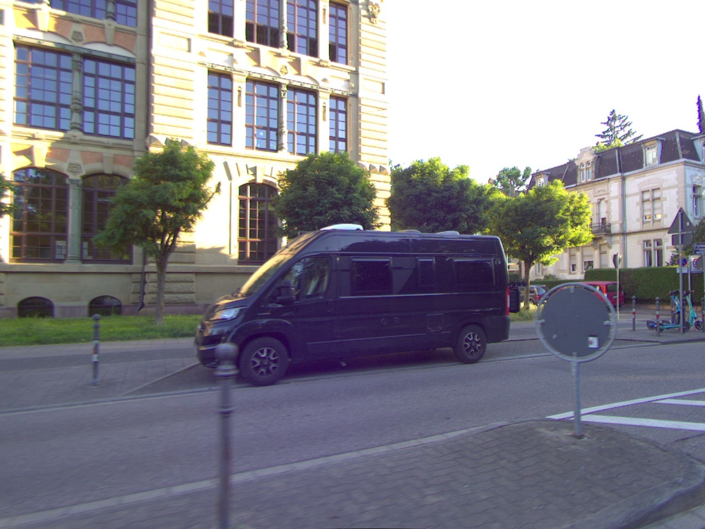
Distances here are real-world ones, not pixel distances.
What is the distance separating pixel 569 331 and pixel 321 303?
13.6 feet

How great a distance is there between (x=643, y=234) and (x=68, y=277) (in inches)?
1509

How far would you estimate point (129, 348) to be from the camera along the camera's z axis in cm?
972

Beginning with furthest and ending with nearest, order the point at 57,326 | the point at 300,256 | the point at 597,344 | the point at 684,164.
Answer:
the point at 684,164 → the point at 57,326 → the point at 300,256 → the point at 597,344

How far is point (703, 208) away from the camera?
1114 inches

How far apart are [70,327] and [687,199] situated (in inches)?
1537

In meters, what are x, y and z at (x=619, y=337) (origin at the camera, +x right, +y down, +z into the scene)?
(7.11, 1.87, 11.15)

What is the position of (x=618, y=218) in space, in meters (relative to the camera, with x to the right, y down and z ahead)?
(22.56, -3.75, 35.58)

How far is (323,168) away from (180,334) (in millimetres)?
6539

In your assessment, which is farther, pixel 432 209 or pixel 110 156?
pixel 110 156

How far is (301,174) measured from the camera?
46.9 feet

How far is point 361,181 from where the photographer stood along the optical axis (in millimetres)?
14778

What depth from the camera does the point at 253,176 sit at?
19272 mm

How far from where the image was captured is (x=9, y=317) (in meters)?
13.9

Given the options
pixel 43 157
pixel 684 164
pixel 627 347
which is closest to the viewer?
pixel 627 347

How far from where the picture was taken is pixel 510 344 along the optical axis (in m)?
10.1

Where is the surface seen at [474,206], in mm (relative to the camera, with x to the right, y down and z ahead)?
(4540, -2037, 15842)

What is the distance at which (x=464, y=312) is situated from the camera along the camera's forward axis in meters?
8.39

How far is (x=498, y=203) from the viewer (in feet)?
63.8

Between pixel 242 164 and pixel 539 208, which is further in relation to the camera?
pixel 242 164

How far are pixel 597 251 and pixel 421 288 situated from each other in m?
35.8

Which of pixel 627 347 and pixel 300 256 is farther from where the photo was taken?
pixel 627 347

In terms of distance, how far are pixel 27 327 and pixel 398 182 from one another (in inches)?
481
